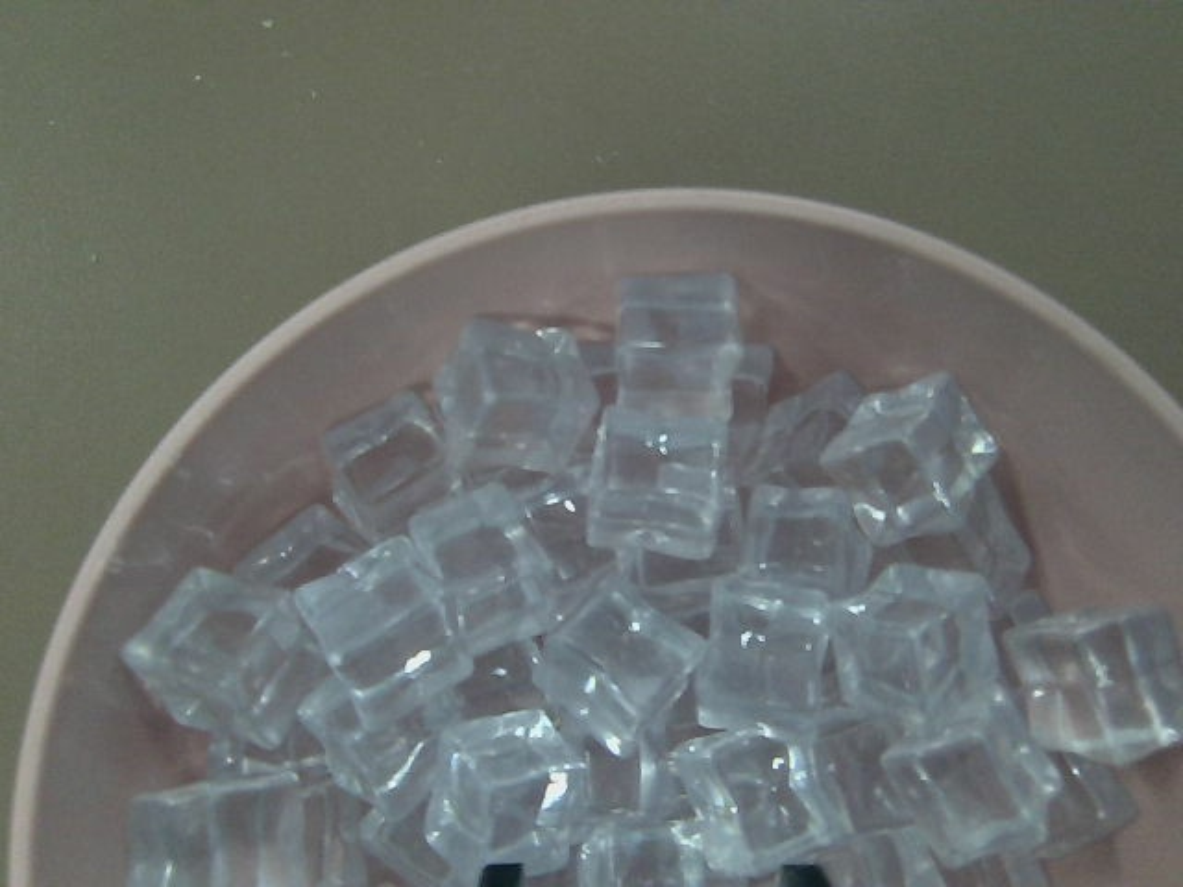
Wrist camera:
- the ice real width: 1 in.
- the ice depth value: 6 in.
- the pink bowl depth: 6 in.
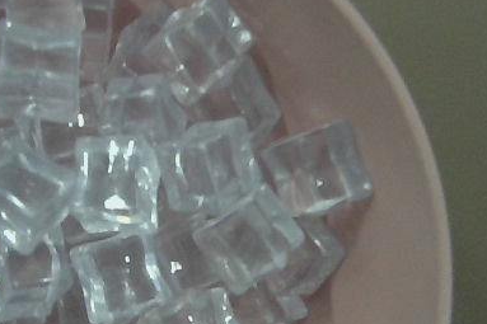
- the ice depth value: 7 in.
